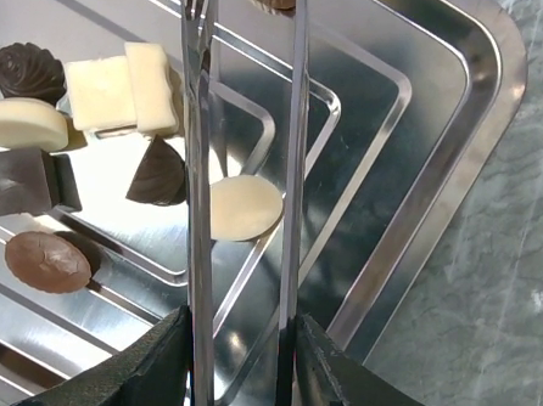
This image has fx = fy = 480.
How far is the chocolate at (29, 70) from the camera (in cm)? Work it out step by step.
Actual span ≈ 2.4 cm
Edge pixels: (25, 97), (33, 44)
Span in pixels = sqrt((33 - 25)^2 + (97 - 44)^2) = 54 px
Distance from the camera = focal length * actual span / span in pixels = 480 * 2.4 / 54 = 21.3 cm
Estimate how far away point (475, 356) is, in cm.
22.4
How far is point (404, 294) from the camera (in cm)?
21.1
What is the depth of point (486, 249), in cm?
21.9
